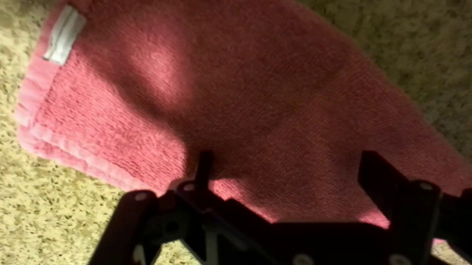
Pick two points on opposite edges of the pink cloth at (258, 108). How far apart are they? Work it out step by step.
Physical size ≈ 21.7 cm
Edge pixels: (19, 98), (421, 116)
Size in pixels = √((421 - 19)² + (116 - 98)²) = 402 px
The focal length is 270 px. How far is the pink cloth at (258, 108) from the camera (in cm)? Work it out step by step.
Distance from the camera = focal length × physical size / size in pixels = 270 × 21.7 / 402 = 14.6 cm
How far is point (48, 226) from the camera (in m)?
0.20
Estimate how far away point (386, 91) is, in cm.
14.5
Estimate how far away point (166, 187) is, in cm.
16.8
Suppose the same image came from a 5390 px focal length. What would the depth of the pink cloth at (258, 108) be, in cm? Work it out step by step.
Distance from the camera = focal length × physical size / size in pixels = 5390 × 21.7 / 402 = 291.0 cm
